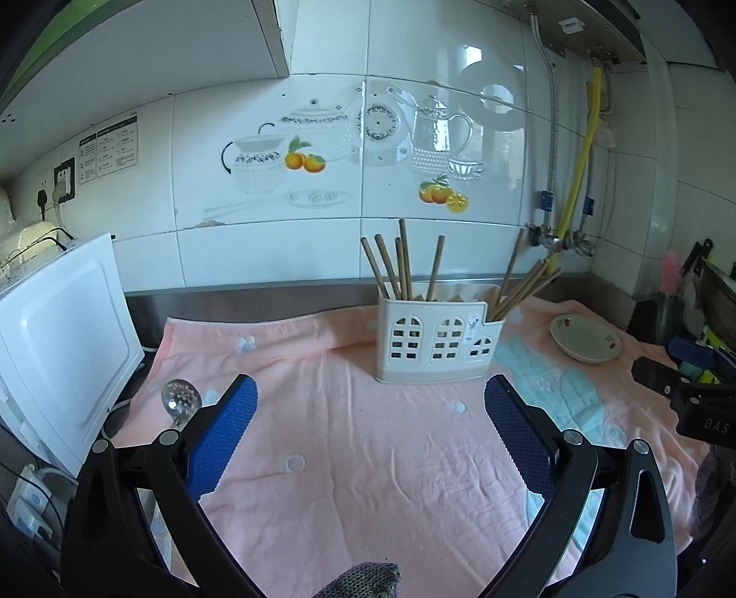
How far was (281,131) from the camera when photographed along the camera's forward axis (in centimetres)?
37.5

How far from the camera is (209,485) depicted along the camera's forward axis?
6.4cm

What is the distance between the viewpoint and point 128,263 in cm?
39.7

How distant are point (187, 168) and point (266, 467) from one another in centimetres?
46.0

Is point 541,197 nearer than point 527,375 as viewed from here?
No

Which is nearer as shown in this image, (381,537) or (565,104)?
(381,537)

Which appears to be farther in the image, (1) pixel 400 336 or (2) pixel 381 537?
(1) pixel 400 336

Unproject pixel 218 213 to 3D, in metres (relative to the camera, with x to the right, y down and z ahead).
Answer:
(-0.254, -0.139, 0.409)

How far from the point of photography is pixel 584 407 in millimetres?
343

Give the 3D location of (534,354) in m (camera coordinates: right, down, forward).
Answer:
(0.328, 0.115, 0.494)

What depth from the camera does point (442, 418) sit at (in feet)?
1.172

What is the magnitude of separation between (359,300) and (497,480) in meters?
0.362

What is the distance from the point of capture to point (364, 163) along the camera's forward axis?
16.73 inches

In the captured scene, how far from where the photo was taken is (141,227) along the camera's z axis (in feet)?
1.245

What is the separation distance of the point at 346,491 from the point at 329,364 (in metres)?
0.231

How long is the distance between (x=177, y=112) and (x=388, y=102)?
0.359 m

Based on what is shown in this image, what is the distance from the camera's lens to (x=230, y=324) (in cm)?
46.2

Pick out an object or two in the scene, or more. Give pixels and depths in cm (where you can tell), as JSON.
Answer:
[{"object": "white plastic utensil holder", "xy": [435, 343], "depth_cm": 39.6}, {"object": "pink towel", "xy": [368, 451], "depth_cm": 30.7}, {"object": "white microwave", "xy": [60, 341]}, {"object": "small white saucer", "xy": [585, 338], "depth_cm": 50.6}, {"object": "metal slotted spoon", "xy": [181, 397], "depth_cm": 31.2}]
